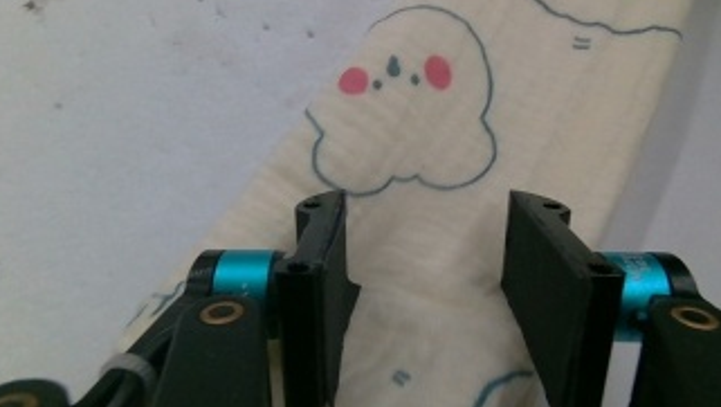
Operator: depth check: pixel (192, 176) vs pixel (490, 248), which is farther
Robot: pixel (192, 176)
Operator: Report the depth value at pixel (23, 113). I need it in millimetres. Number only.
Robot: 140
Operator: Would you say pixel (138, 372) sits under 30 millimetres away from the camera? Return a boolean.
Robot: False
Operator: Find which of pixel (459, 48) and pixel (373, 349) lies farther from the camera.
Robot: pixel (459, 48)
